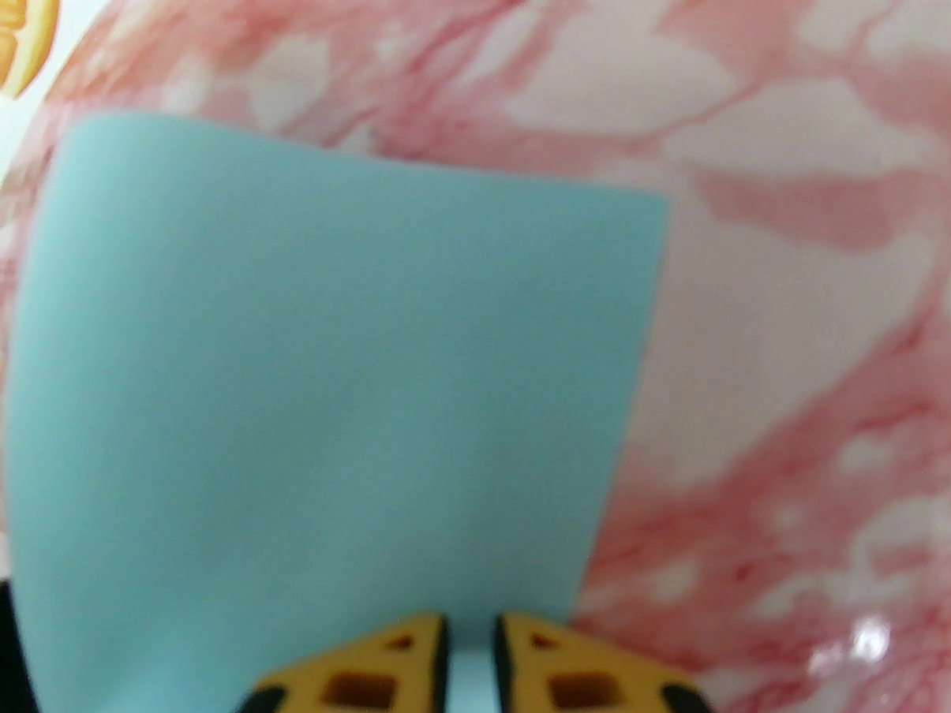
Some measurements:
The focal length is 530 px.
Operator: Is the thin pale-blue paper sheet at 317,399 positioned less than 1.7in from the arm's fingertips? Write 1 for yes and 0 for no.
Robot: 0
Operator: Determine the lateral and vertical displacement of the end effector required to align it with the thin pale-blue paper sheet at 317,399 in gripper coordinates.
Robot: left: 1.2in; up: 1.6in
